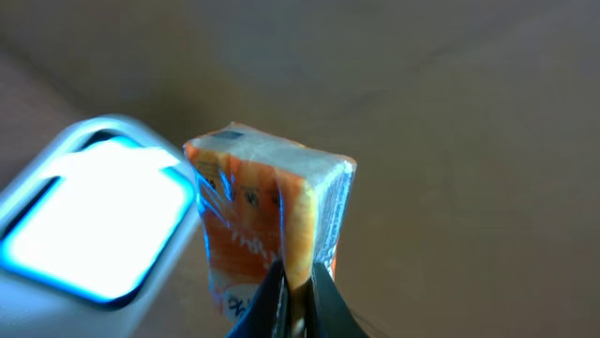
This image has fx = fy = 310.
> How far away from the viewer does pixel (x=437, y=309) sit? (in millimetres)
Depth: 420mm.
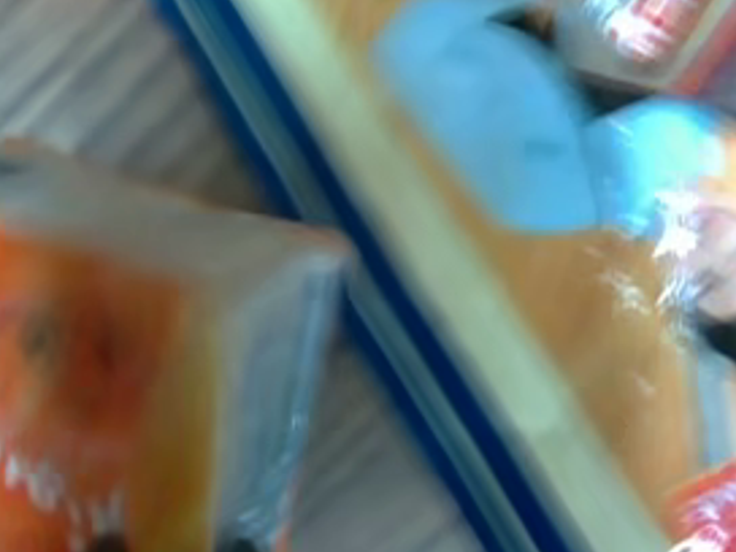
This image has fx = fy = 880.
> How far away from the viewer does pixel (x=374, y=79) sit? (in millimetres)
Depth: 132mm.
